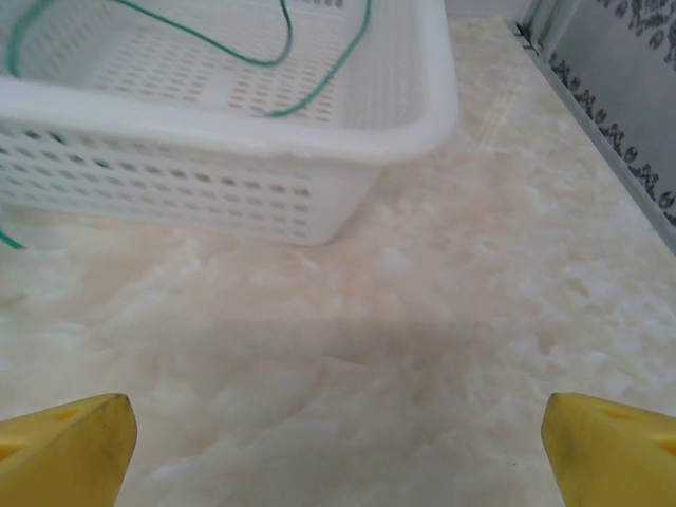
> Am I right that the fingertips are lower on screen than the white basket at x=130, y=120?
Yes
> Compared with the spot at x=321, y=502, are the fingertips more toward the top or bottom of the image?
Top
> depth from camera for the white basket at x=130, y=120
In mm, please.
126mm
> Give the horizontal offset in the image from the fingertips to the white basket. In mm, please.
Left 64mm
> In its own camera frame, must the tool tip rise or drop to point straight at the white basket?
Up
